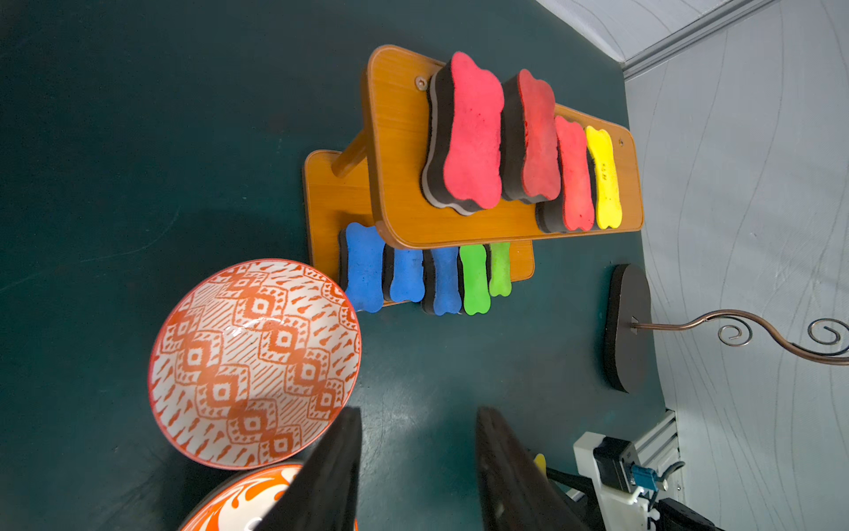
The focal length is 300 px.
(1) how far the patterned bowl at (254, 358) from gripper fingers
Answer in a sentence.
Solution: I'd put it at 0.17 metres.
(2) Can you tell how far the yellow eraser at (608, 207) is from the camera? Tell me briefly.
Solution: 0.21 metres or so.
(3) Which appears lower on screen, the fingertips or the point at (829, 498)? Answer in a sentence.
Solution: The point at (829, 498) is lower in the photo.
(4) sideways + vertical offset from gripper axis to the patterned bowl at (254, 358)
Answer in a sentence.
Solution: To center the patterned bowl at (254, 358) on the tool axis, the gripper moves 0.12 metres to the left and 0.07 metres down.
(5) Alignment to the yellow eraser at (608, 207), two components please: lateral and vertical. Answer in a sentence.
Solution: Adjust 0.13 metres to the right and 0.02 metres up.
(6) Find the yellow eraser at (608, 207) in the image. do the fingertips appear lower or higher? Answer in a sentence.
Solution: In the image, the fingertips appear lower than the yellow eraser at (608, 207).
